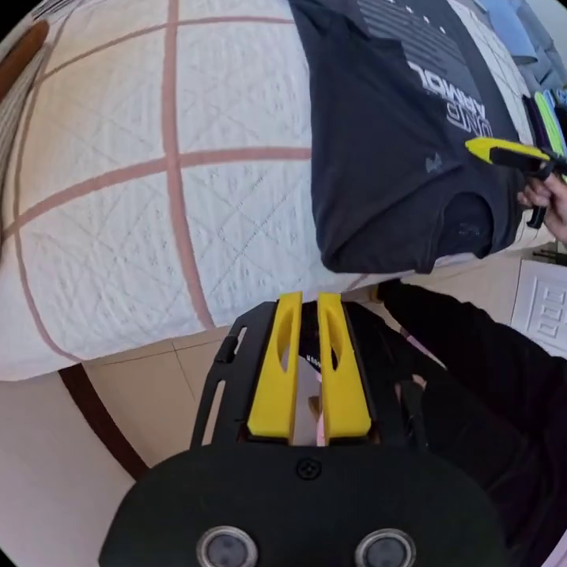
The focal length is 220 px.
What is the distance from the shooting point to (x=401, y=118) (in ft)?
0.76

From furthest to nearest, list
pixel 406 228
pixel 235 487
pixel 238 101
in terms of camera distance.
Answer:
1. pixel 406 228
2. pixel 238 101
3. pixel 235 487

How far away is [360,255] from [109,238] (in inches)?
10.81

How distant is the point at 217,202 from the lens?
20.4cm

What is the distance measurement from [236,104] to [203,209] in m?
0.12

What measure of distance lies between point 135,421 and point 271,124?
142.2 cm

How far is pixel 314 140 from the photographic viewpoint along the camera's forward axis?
0.21m

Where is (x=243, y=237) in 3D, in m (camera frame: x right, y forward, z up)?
(-0.040, 0.221, 0.046)

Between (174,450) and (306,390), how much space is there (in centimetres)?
91.4

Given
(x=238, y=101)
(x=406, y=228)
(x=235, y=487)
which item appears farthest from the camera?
(x=406, y=228)

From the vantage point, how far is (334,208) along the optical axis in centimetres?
22.9

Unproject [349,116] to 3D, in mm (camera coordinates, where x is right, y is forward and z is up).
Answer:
(73, 212, 198)

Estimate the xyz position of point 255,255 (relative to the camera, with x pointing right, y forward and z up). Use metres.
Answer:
(-0.029, 0.230, 0.030)

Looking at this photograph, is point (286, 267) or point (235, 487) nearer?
point (235, 487)

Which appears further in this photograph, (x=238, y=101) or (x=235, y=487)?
(x=238, y=101)

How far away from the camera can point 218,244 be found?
0.710 ft

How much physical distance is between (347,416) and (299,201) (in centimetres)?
20.9

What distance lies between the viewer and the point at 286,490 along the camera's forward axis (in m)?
0.04

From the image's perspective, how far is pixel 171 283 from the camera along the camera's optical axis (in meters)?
0.22

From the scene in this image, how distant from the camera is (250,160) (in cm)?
20.2

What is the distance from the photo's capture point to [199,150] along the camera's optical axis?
0.19m

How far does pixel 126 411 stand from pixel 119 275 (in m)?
1.21

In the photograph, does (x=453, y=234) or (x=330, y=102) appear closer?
(x=330, y=102)
